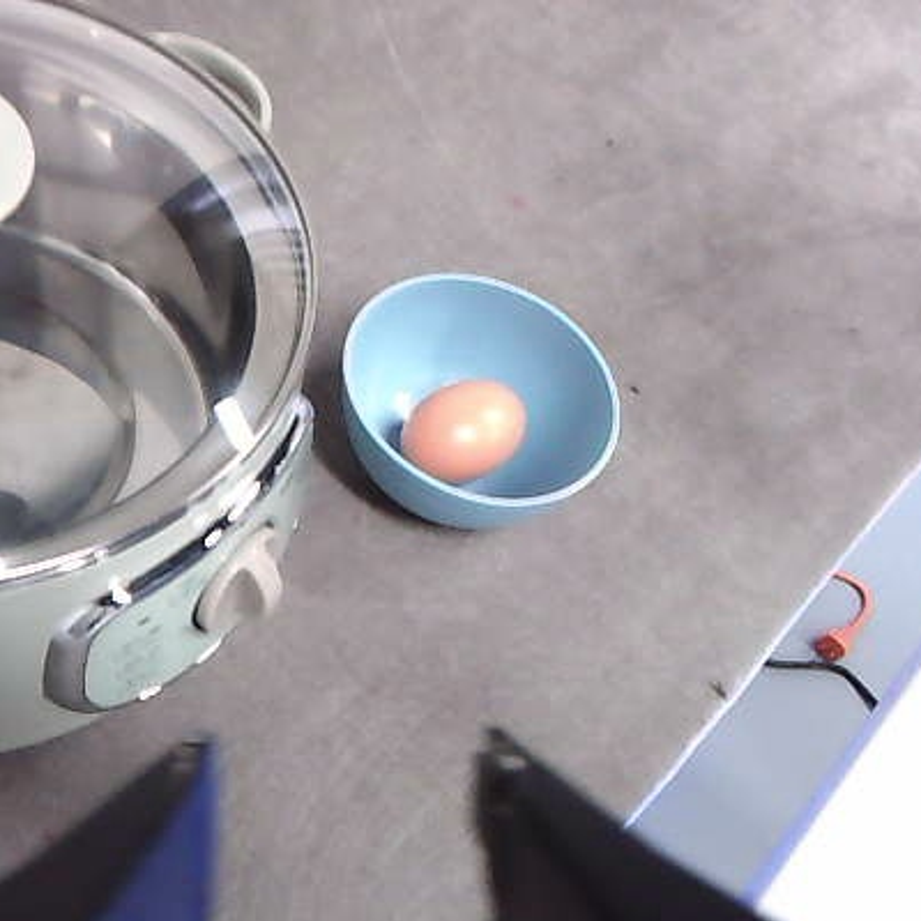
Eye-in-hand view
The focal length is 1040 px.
A gripper closing on the egg seen at (x=463, y=431) needs an opening of about 50 millimeters.
The depth at the egg seen at (x=463, y=431) is 425 millimeters.
